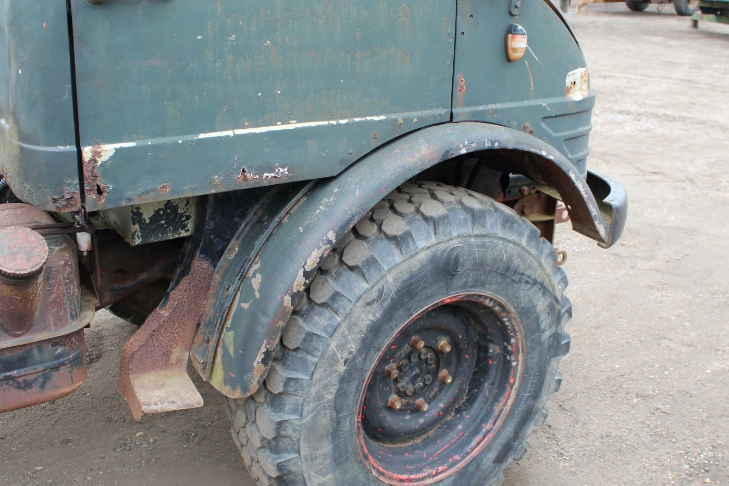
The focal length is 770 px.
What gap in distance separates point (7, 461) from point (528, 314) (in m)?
2.02

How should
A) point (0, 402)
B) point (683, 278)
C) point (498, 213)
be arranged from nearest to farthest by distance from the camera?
point (0, 402), point (498, 213), point (683, 278)

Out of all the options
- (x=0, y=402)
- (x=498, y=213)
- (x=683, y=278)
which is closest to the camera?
(x=0, y=402)

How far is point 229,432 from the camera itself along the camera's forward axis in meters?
3.17

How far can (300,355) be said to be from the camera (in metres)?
2.11

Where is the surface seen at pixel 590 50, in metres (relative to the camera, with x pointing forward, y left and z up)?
(13.38, -3.92, 3.33)

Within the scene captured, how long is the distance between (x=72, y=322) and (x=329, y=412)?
0.74 m

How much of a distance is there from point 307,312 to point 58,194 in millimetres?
721

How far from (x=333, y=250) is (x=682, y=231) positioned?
3881 millimetres

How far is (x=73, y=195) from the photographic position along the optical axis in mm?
1780

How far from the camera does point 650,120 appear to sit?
8.47 m

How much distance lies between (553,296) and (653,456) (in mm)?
933

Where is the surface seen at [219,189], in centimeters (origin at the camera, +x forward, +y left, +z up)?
(196, 37, 14)

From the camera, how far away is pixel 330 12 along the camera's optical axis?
6.62 ft

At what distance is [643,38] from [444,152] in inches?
559

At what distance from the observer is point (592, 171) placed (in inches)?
133

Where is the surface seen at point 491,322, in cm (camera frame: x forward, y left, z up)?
(258, -42, -26)

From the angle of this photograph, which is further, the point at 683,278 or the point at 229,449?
the point at 683,278

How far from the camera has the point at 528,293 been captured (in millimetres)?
2523

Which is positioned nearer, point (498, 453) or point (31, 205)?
point (31, 205)

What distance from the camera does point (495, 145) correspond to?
2333 mm

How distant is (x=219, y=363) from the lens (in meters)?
2.12

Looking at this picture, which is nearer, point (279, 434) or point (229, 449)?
point (279, 434)
